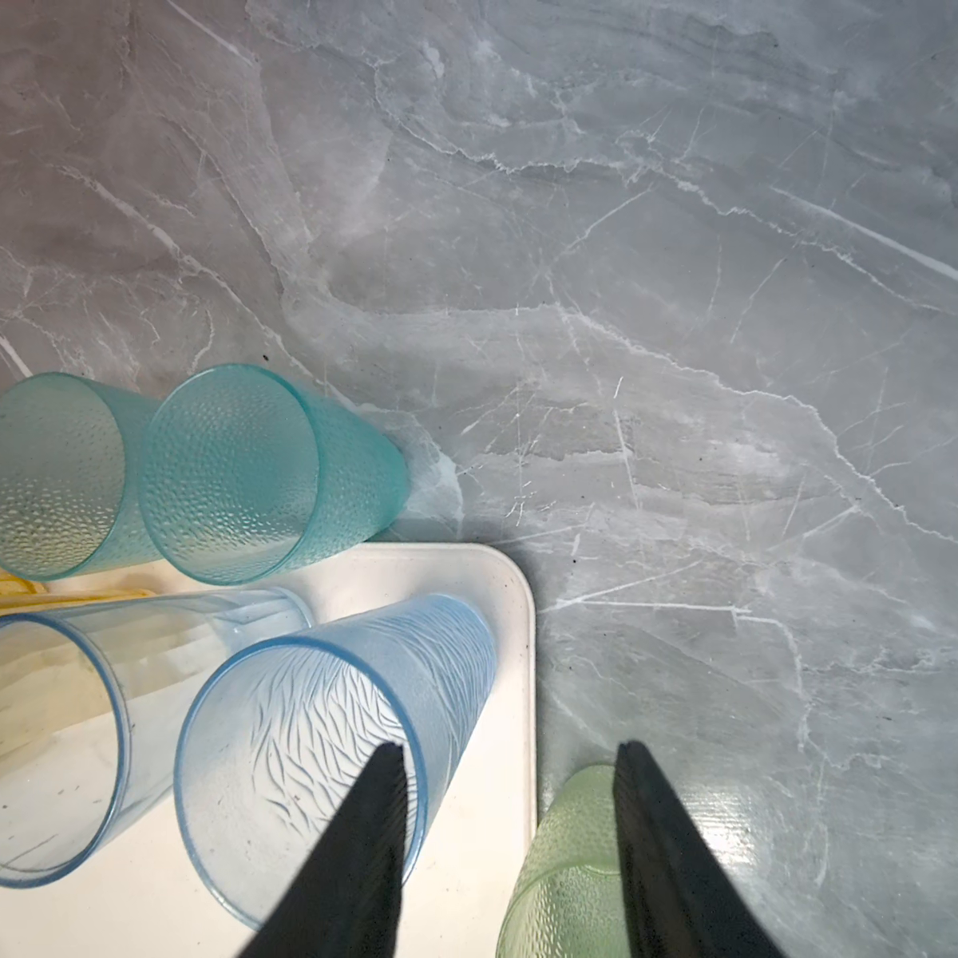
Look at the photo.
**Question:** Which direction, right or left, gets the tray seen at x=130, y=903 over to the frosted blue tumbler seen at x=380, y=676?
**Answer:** right

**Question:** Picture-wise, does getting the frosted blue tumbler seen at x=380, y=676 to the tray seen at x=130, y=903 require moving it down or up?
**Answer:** down

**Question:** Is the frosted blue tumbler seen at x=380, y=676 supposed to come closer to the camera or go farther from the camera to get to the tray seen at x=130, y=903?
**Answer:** farther

